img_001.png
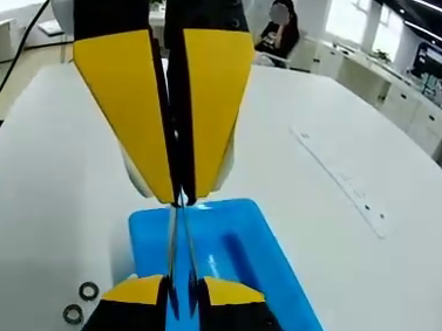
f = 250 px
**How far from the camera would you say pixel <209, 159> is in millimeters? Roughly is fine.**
66 millimetres

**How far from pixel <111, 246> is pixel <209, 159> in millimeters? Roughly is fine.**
207 millimetres

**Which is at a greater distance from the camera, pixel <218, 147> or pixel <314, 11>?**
pixel <314, 11>

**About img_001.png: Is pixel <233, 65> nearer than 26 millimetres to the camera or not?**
no

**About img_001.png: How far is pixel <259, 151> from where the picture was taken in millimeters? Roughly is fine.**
412 millimetres

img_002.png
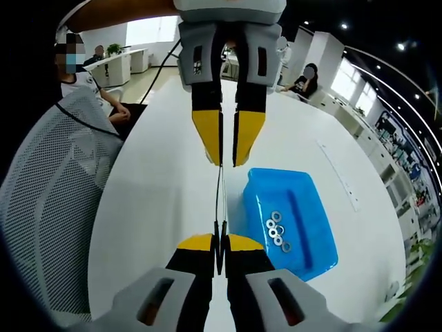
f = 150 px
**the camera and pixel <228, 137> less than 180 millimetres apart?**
no

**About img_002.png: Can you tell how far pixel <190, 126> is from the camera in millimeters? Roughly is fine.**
338 millimetres

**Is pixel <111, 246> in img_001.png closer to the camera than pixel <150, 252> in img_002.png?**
no

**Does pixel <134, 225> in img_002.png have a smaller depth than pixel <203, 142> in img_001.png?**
no

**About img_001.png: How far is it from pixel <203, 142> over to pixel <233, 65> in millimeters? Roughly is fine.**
23 millimetres

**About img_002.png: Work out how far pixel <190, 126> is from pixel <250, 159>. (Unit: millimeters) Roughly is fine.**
163 millimetres

